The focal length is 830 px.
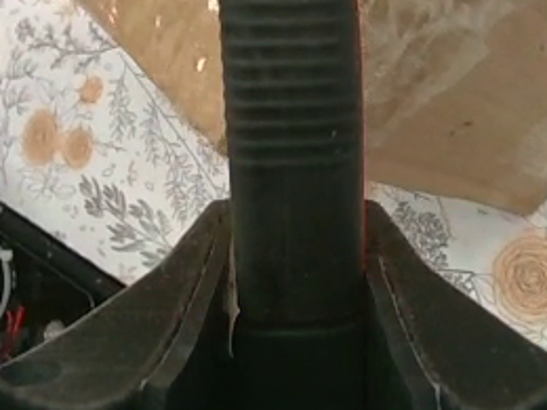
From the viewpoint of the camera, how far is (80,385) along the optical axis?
73 mm

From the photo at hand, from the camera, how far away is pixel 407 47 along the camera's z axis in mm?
217

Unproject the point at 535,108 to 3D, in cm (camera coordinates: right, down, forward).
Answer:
(9.4, -3.5, 29.2)

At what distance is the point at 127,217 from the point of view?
52.6 cm

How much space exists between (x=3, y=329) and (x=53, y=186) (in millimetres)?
101

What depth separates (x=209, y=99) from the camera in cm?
20.5

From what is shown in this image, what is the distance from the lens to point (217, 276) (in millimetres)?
109

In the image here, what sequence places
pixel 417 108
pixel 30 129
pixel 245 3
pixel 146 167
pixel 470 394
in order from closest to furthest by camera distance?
1. pixel 470 394
2. pixel 245 3
3. pixel 417 108
4. pixel 146 167
5. pixel 30 129

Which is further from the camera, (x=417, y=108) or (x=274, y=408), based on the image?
(x=417, y=108)

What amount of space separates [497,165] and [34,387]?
26.2 cm

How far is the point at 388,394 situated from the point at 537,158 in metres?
0.26

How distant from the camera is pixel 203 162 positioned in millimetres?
493

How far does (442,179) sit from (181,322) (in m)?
0.22

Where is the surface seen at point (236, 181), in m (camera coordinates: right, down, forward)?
(-0.004, -0.003, 0.099)

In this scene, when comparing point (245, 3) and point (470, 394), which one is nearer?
point (470, 394)

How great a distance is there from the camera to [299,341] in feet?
0.34

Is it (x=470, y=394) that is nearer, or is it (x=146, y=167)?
(x=470, y=394)

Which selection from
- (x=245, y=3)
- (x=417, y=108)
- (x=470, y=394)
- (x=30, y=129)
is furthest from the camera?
(x=30, y=129)

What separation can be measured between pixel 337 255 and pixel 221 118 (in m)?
0.11

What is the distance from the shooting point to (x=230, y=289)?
0.11m

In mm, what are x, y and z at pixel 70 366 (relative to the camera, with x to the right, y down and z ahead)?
(-19, 15, 79)

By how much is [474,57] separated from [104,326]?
0.18 metres

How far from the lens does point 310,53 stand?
9.2 centimetres
